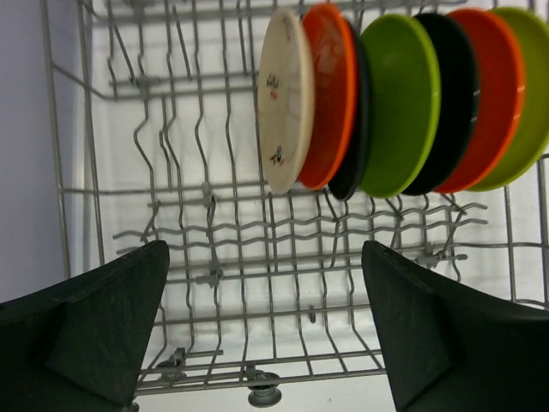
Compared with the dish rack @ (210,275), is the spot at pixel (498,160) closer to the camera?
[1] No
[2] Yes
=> [2] Yes
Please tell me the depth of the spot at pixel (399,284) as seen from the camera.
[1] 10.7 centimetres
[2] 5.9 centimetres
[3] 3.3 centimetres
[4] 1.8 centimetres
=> [1] 10.7 centimetres
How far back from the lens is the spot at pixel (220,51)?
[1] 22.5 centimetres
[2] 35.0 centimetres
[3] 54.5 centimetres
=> [2] 35.0 centimetres
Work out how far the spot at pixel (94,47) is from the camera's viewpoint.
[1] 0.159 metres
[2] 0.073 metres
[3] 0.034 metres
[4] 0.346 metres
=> [4] 0.346 metres
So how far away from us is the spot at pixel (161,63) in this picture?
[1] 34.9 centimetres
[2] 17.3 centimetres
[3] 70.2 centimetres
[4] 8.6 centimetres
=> [1] 34.9 centimetres
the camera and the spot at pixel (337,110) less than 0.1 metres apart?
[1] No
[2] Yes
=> [1] No
